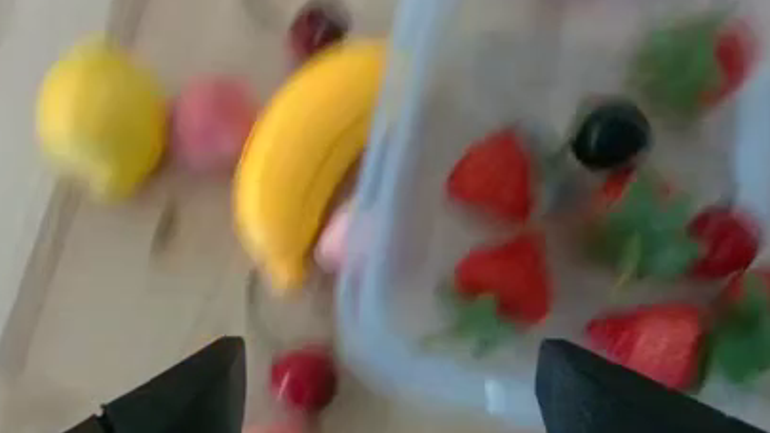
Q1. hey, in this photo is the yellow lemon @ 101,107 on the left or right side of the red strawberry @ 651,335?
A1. left

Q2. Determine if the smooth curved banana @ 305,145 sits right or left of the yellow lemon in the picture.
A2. right

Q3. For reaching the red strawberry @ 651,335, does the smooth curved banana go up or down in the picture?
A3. down

